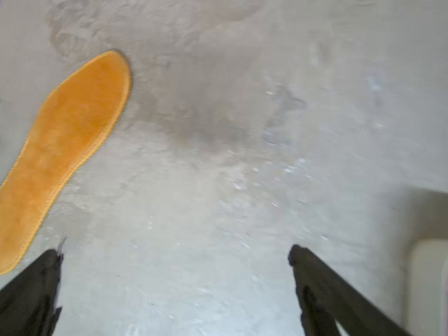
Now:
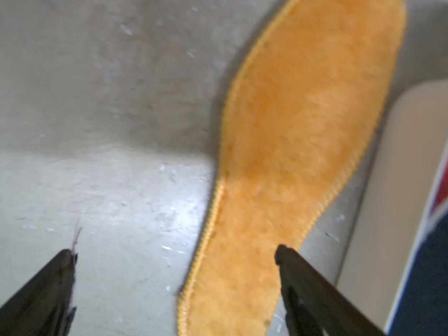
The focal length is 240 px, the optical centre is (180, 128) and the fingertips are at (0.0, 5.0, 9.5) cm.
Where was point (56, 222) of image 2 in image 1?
[175, 310]
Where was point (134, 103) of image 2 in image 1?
[238, 230]
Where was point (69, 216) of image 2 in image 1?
[185, 307]
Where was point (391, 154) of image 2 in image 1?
[418, 289]
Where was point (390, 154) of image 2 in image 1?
[417, 289]
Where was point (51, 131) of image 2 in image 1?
[184, 242]
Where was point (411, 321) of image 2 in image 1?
out of view
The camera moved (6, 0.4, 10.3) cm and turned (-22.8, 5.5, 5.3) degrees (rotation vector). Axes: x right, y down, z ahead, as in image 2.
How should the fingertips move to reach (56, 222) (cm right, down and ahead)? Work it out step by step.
Match in image 1: (175, 310)
Lens distortion: small
With the camera's turn undone = (175, 310) rotated by (22.8, -5.5, -5.3) degrees = (165, 191)
Shift in x = 165 - 56 = 109 px
Pixels from centre = 165 - 180 = -15 px
Depth = (focal length × move right - pixels from centre × move ahead) / shift = (240 × 6 - (-15) × 10.3) / 109 = (1440 - (-154.5)) / 109 = 1594.5 / 109 = 14.6 cm
Right of the camera ≈ -7.5 cm
Down from the camera ≈ 5.3 cm
Offset = (right, down, depth) - fingertips = (-7.5, 5.3, 14.6) - (0.0, 5.0, 9.5) = (-7.5, 0.3, 5.1) cm
Would closing now pinch that exact spot? no
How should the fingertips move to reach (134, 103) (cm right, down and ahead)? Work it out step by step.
Match in image 1: (238, 230)
Lens distortion: small
With the camera's turn undone = (238, 230) rotated by (22.8, -5.5, -5.3) degrees = (215, 124)
Shift in x = 215 - 134 = 81 px
Pixels from centre = 215 - 180 = 35 px
Depth = (focal length × move right - pixels from centre × move ahead) / shift = (240 × 6 - 35 × 10.3) / 81 = (1440 - 360.5) / 81 = 1079.5 / 81 = 13.3 cm
Right of the camera = (x - centre x) × depth / focal length = (134 - 180) × 13.3 / 240 = -2.5 cm
Down from the camera = (y - centre y) × depth / focal length = (103 - 128) × 13.3 / 240 = -1.4 cm
Offset = (right, down, depth) - fingertips = (-2.5, -1.4, 13.3) - (0.0, 5.0, 9.5) = (-2.5, -6.4, 3.8) cm
Would closing now pinch that exact spot? no
